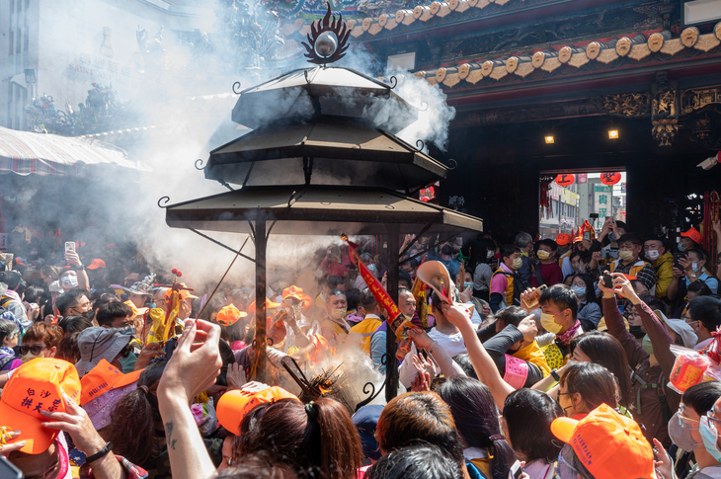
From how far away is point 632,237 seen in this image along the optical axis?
6.17 metres

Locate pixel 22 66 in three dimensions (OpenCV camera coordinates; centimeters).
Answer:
(-1647, -842, 2279)

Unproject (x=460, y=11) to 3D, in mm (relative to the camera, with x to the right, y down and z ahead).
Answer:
(1632, -3717, 7648)

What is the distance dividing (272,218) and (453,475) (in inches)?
51.8

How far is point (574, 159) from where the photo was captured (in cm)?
979

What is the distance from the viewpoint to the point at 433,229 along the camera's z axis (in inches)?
117

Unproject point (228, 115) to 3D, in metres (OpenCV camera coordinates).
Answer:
(-1.92, -1.81, 6.84)

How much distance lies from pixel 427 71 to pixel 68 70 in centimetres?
2425

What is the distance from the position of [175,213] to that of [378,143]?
3.65 feet

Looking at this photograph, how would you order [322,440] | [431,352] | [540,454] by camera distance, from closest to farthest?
1. [322,440]
2. [540,454]
3. [431,352]

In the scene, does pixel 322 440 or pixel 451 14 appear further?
pixel 451 14

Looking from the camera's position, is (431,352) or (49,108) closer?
(431,352)

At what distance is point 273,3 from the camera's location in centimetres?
940

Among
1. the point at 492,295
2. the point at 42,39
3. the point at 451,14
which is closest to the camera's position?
the point at 492,295

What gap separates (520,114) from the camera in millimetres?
8327

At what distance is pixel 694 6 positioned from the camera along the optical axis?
656 centimetres

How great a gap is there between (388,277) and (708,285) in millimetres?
4359

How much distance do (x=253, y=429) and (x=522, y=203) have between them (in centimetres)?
958

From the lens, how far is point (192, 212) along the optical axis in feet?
7.62

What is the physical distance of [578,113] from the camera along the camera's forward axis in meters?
7.97

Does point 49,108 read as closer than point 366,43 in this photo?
No

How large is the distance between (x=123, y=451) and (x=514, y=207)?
9357mm

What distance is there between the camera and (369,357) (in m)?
3.70
